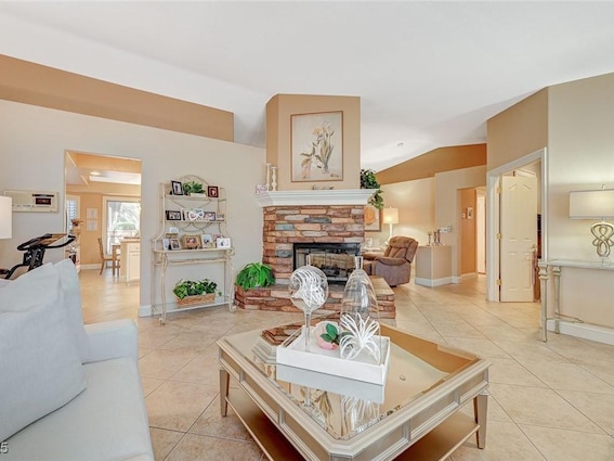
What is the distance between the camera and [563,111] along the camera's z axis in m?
3.47

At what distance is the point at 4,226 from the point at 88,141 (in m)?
1.74

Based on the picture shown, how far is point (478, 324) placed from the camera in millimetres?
3543

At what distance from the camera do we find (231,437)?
1.54 metres

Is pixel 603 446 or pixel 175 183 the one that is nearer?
pixel 603 446

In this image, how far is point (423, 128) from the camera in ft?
17.5

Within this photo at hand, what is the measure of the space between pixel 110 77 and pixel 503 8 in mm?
4363

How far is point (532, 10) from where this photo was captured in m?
2.49

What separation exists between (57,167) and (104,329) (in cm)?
278

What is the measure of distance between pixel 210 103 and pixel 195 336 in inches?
136

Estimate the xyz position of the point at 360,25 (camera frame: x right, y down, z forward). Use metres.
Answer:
(0.48, -1.89, 2.71)

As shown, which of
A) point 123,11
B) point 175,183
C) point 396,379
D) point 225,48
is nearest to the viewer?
point 396,379

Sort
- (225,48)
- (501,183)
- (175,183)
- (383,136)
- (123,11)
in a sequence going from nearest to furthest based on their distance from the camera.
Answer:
(123,11) < (225,48) < (175,183) < (501,183) < (383,136)

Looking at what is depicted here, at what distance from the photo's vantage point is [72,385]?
978mm

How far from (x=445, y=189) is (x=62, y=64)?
694 centimetres

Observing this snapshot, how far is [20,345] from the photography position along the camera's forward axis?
823 millimetres

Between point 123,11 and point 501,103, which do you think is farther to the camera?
point 501,103

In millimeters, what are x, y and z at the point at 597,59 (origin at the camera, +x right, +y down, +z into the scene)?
(2903, -1719, 3057)

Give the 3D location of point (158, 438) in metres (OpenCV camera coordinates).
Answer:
(-0.79, 1.10, 1.50)

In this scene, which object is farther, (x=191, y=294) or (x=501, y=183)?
(x=501, y=183)

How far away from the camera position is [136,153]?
11.9 feet

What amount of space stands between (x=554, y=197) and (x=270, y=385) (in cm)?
389

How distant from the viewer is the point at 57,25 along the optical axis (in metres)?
2.81
